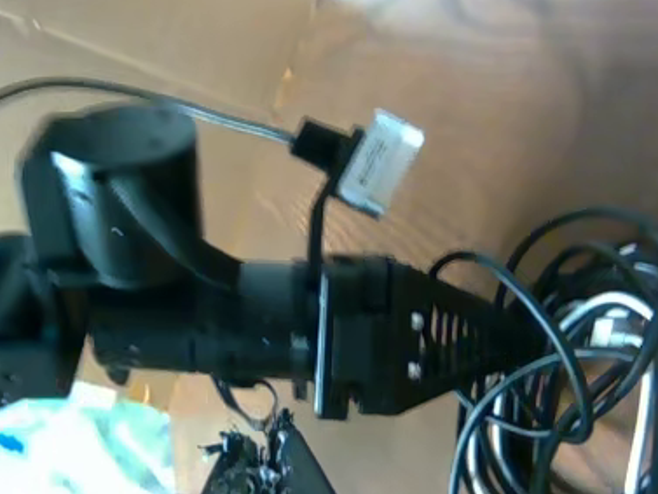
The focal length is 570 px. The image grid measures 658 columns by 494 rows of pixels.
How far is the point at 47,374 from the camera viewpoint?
22.7 cm

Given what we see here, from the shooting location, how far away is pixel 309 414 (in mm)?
486

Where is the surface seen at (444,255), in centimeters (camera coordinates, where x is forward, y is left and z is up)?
(38.3, -7.3, -0.6)

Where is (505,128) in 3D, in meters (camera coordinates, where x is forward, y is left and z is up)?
(0.367, -0.106, 0.072)

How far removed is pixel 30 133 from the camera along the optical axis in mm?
898

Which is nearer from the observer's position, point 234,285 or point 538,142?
point 234,285

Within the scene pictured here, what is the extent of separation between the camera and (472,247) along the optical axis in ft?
1.17

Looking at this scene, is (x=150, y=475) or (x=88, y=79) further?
(x=150, y=475)

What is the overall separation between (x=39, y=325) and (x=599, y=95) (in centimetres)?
29.0

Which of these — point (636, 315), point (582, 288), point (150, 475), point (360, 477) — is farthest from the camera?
point (150, 475)

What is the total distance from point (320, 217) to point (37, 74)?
82.8cm

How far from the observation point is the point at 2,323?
0.22m

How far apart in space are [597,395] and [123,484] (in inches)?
43.67

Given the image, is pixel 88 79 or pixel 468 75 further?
pixel 88 79

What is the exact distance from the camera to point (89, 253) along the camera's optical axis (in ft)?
0.70

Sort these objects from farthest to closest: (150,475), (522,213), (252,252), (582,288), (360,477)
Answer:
(150,475) → (252,252) → (360,477) → (522,213) → (582,288)

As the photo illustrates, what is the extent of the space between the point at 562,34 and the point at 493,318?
0.19 meters

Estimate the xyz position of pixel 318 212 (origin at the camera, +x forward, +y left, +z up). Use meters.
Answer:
(0.256, 0.005, 0.015)

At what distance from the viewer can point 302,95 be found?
2.844ft

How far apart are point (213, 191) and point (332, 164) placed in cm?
76.8

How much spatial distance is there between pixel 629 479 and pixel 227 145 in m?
0.86

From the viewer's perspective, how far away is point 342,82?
2.300 feet

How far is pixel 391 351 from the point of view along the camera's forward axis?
0.774 feet
